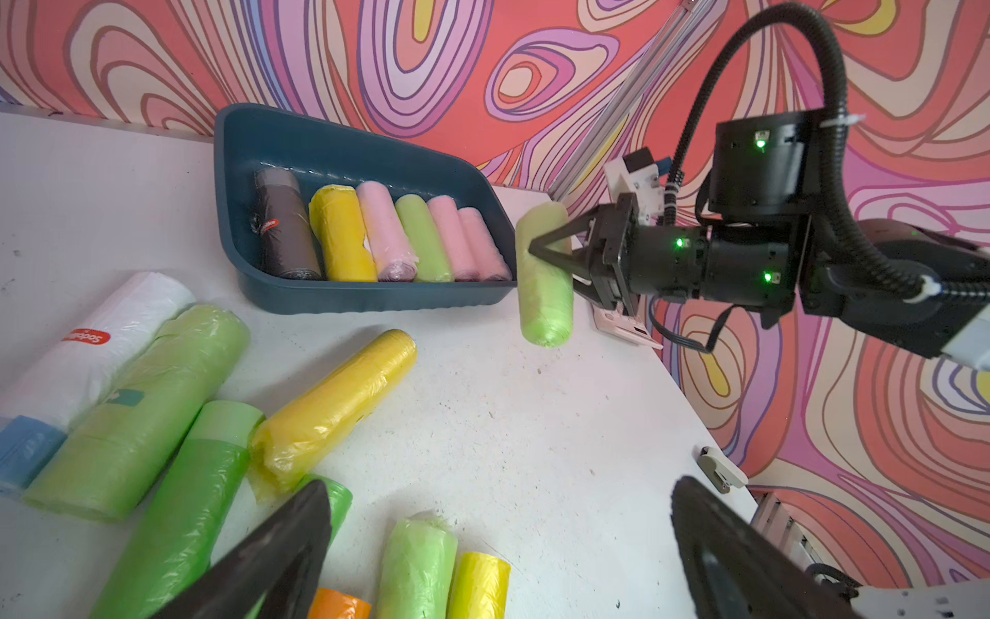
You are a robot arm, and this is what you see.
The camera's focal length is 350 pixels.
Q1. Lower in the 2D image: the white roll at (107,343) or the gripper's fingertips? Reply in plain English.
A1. The gripper's fingertips are lower in the 2D image.

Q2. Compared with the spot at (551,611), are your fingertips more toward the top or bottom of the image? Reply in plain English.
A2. The fingertips are nearer the top of the image than the spot at (551,611).

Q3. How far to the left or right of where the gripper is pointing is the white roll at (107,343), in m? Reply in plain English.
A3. Seen from the wrist camera, the white roll at (107,343) is offset from the fingertips by 0.265m left.

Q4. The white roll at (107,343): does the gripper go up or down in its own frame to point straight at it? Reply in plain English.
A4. In the gripper's frame, pointing straight at the white roll at (107,343) requires the gripper to move down.

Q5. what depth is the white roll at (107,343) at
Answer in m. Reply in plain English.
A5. The camera is separated from the white roll at (107,343) by 0.235m.

